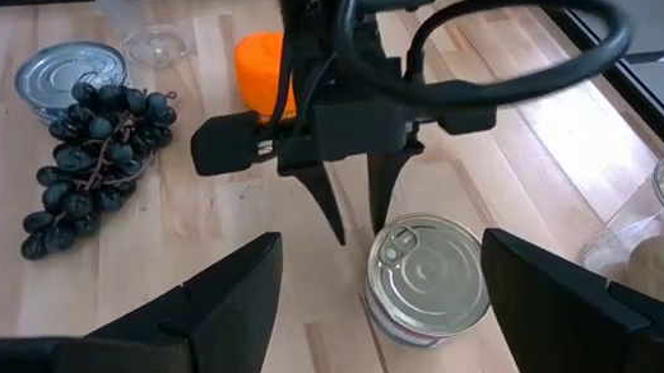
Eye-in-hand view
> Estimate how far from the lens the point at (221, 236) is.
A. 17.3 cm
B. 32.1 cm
B.
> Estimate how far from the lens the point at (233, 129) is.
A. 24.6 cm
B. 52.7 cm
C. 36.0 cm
A.
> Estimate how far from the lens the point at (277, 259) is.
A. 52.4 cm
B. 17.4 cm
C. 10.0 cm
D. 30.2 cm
C.
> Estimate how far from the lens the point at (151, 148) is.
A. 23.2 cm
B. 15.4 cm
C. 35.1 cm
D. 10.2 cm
C.
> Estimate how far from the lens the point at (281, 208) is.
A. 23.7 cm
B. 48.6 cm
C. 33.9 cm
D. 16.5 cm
C.
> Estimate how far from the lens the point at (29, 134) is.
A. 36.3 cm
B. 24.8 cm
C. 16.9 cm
A.
